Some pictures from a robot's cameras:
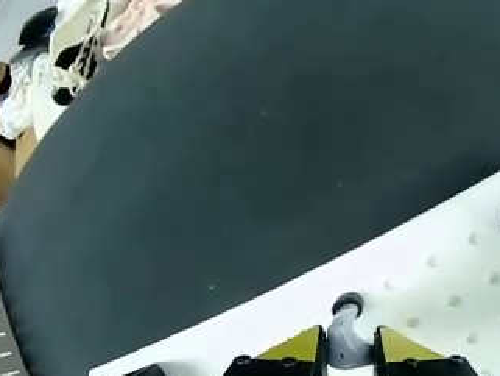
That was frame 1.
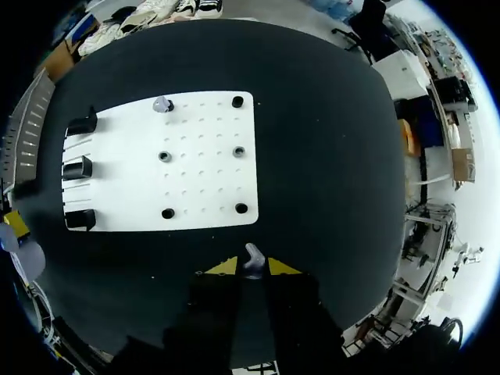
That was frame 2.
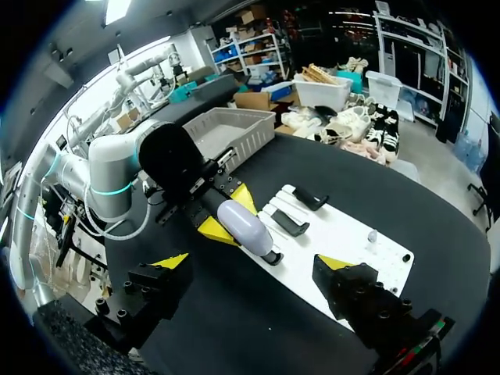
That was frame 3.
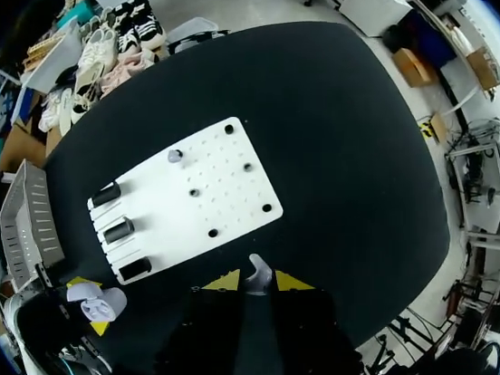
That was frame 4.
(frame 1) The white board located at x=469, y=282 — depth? about 0.107 meters
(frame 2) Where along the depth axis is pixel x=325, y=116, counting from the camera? about 0.208 meters
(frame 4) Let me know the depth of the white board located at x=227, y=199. about 0.257 meters
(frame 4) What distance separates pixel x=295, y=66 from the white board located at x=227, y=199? about 0.262 meters
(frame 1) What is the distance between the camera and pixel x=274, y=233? about 0.152 meters
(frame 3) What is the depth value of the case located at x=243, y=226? about 0.119 meters
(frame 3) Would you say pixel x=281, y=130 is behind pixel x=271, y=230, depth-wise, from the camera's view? yes
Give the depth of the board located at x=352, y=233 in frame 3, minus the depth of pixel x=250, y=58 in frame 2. 0.057 meters
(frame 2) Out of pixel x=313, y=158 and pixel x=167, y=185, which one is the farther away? pixel x=313, y=158
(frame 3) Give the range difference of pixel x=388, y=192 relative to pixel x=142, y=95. about -1.638 meters
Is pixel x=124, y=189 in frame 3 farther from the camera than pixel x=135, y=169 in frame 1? yes
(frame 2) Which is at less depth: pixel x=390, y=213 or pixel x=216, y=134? pixel x=216, y=134
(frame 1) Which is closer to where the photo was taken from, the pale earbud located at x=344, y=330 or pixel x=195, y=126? the pale earbud located at x=344, y=330
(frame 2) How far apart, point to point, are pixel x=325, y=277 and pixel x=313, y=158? about 0.192 meters
